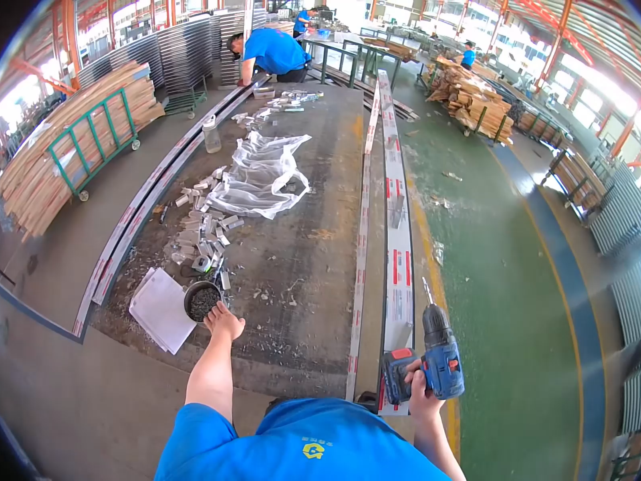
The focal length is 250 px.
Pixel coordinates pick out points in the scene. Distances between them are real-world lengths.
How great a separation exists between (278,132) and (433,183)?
206.9cm

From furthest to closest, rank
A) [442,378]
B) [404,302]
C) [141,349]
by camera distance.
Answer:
[141,349], [404,302], [442,378]

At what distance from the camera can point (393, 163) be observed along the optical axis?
919 millimetres

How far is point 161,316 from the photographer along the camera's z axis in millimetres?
773

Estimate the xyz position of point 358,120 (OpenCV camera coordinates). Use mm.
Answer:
(279, -930, 1719)

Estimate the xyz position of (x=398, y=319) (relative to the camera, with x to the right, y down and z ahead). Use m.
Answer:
(0.188, 0.189, 0.549)

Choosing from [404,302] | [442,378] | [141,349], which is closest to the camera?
[442,378]

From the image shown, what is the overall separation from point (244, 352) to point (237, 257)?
373 mm

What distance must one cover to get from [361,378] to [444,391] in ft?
4.494

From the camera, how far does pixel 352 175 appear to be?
1.271m

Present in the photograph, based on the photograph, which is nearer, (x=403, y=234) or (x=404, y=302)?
(x=404, y=302)

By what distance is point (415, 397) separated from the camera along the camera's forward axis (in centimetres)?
32.4

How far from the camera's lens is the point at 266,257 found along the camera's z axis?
948mm

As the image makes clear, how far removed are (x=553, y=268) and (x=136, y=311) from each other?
15.264 ft

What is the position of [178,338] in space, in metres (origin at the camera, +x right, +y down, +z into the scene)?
(-0.524, 0.347, 0.738)

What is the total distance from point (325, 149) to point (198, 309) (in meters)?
1.105

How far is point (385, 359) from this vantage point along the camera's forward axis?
1.508 feet

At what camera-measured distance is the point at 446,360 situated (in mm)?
282

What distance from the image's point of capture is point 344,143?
145.0 cm

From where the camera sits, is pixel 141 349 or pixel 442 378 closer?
pixel 442 378

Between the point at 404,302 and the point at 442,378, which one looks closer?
the point at 442,378

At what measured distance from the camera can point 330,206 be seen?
1121mm

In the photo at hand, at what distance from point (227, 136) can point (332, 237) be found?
1120 millimetres
